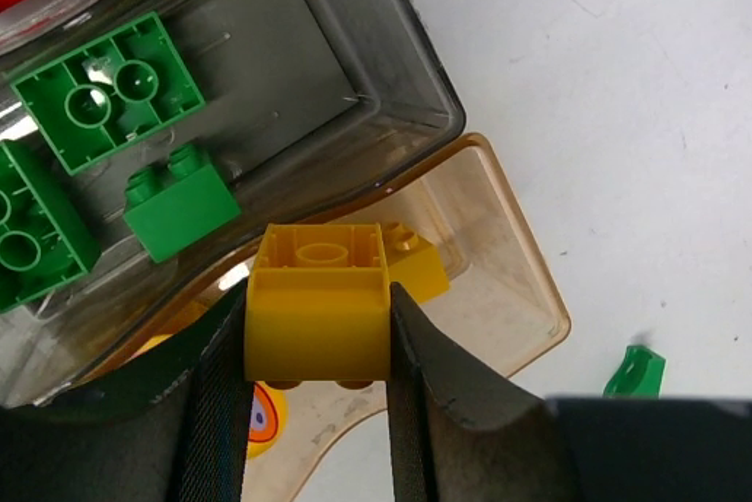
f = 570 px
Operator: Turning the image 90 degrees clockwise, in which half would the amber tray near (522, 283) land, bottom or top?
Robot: bottom
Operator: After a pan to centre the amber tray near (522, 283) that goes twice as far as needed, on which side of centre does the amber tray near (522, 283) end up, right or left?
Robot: left
